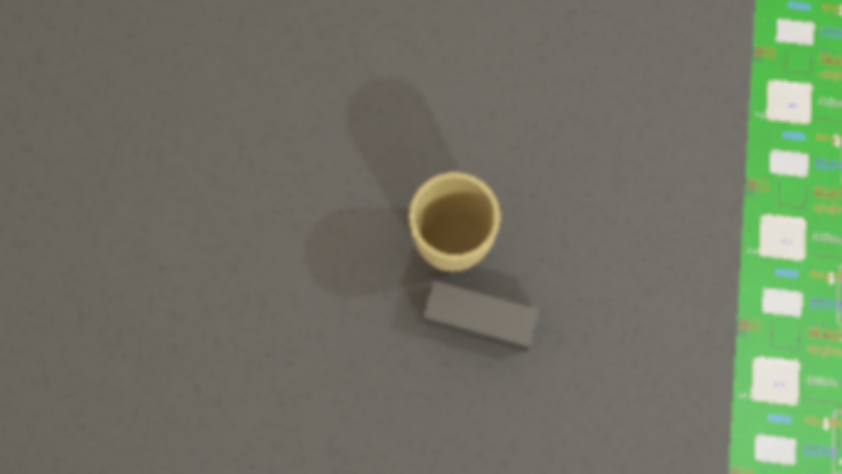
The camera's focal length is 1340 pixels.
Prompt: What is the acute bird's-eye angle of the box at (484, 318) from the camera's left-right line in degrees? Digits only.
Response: 16

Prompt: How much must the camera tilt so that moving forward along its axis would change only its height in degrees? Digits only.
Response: 13

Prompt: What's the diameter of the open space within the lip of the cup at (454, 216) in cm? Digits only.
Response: 5.4

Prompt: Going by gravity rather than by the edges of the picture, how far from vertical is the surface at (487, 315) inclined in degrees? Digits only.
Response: 90

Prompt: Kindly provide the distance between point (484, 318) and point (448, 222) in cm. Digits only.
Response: 8.1

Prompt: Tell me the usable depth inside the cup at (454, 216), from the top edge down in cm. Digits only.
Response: 7.5

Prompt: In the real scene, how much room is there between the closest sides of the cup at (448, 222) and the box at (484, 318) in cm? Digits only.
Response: 0.9

